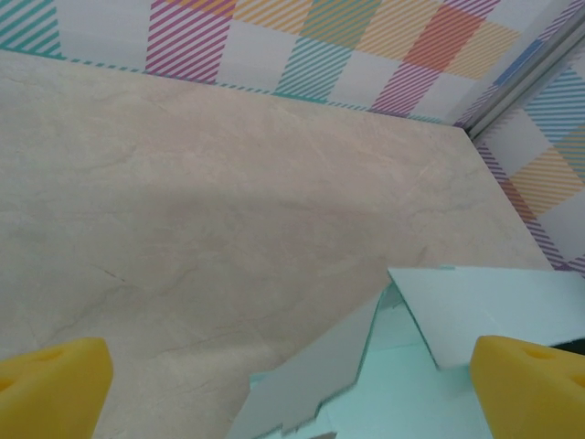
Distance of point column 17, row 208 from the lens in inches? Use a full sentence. Measured from the camera, point column 17, row 208 is 11.1 inches away.
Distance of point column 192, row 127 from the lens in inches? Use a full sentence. Measured from the camera, point column 192, row 127 is 15.8 inches away.
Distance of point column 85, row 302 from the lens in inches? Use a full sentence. Measured from the camera, point column 85, row 302 is 10.4 inches away.
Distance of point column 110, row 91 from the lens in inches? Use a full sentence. Measured from the camera, point column 110, row 91 is 15.1 inches away.
